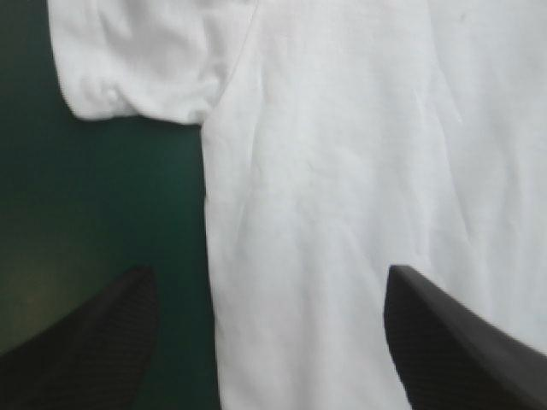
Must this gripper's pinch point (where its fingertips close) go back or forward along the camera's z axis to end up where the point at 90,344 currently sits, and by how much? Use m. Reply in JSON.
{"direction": "back", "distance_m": 0.040}

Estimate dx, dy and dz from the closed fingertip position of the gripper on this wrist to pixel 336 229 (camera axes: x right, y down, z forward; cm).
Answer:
(2.9, -1.1, 7.4)

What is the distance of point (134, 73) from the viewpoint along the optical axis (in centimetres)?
19.7

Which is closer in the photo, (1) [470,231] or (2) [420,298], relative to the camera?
(2) [420,298]

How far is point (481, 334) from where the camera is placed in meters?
0.082

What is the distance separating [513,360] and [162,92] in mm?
167

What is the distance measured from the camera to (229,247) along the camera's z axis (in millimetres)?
192

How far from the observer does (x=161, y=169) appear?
19.9 centimetres

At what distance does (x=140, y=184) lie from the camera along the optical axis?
0.197 meters

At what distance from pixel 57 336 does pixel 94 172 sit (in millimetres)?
126

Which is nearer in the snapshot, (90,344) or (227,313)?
(90,344)

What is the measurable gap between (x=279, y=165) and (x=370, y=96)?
0.196ft

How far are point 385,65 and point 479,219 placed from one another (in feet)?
0.294

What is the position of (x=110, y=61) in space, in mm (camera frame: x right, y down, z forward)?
(-74, -57, 197)

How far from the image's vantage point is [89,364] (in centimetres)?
8.0

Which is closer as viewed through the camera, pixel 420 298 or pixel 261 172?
pixel 420 298

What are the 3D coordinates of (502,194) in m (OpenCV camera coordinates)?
(0.115, 0.005, 0.212)

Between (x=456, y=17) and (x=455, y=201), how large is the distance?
97 millimetres

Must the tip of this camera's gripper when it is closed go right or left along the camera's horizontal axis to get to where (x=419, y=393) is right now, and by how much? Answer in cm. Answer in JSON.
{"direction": "right", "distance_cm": 3.3}

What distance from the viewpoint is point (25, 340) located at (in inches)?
7.27

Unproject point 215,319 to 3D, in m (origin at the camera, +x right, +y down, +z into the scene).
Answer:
(-0.024, 0.061, 0.190)

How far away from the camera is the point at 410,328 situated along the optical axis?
10.2cm

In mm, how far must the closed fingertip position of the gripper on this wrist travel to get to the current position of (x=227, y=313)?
75

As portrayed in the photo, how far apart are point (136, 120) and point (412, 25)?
0.146 meters

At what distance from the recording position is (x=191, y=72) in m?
0.192
